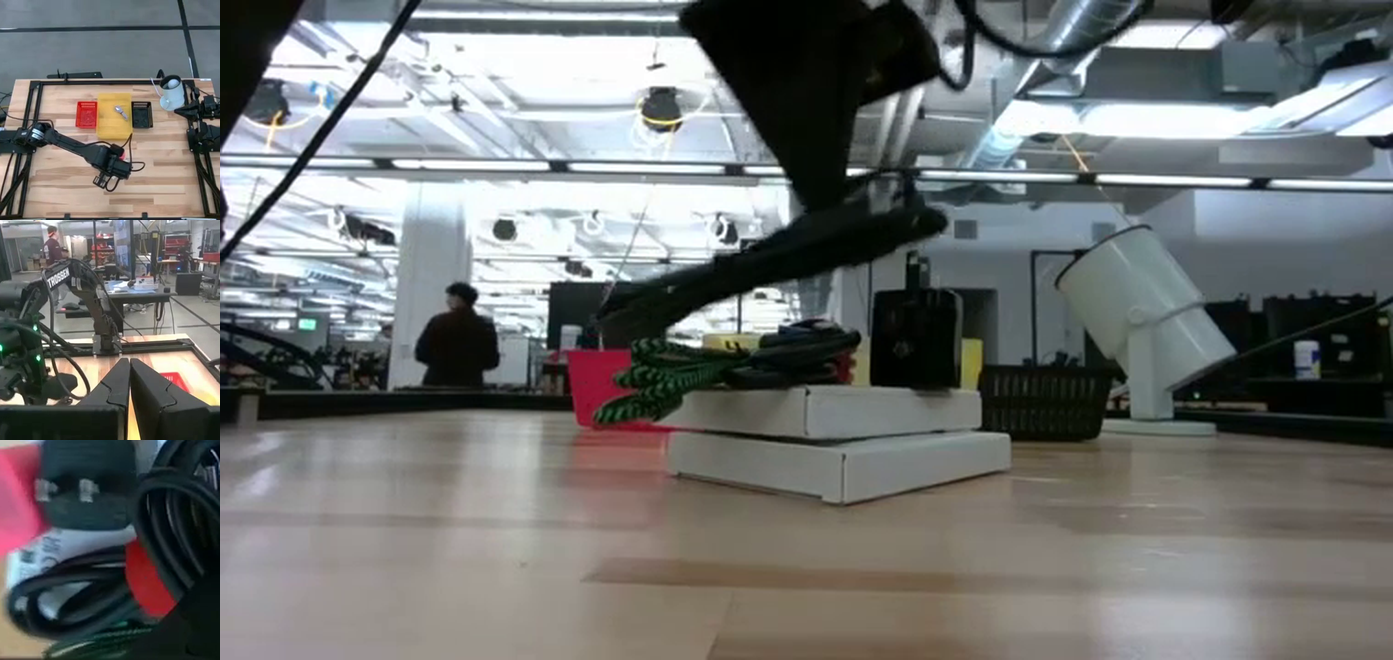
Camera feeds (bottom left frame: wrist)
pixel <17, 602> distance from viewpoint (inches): 7.2
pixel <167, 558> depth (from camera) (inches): 4.4
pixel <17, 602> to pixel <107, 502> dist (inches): 2.5
